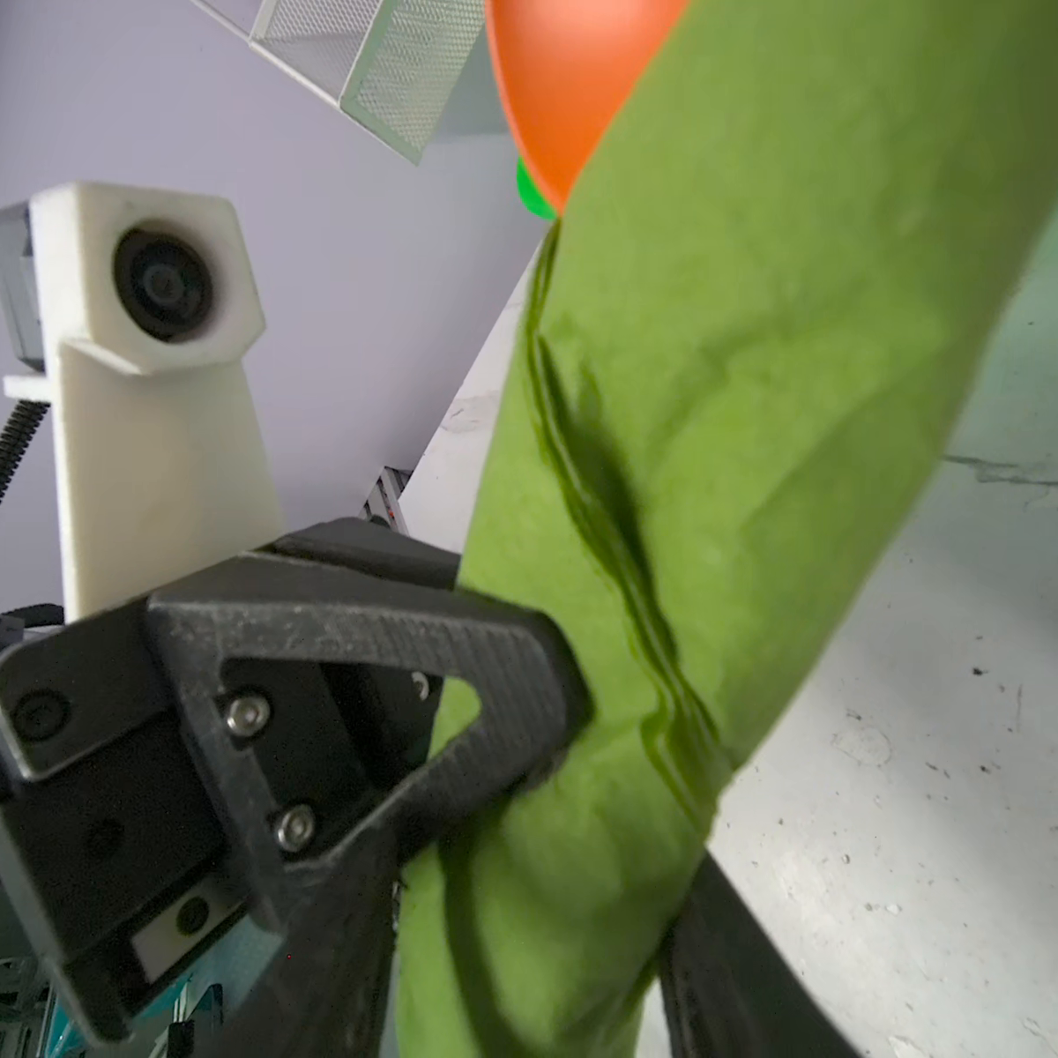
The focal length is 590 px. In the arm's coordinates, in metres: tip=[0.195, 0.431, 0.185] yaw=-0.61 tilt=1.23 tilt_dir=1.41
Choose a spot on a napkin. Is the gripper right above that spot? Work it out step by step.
Napkin: at (735, 413)
Spot straight below the gripper: (512, 851)
Error right in the image ≈ 0.063 m
Error up in the image ≈ 0.031 m
Image right, in the arm's axes = (cos(yaw), sin(yaw)) = (cos(-0.61), sin(-0.61)) = (0.820, -0.573)
Image up, in the arm's axes = (-sin(yaw), cos(yaw)) = (0.573, 0.820)
Move = error right · image right + error up · image up = 0.063 · (0.820, -0.573) + 0.031 · (0.573, 0.820) = (0.069, -0.011) m
New position = tip + move = (0.195, 0.431) + (0.069, -0.011) = (0.264, 0.420) m
Distance to move = √(0.069² + (-0.011)²) = 0.070 m
Lined up (within 0.02 m)? 0.070 ≥ 0.02, so no
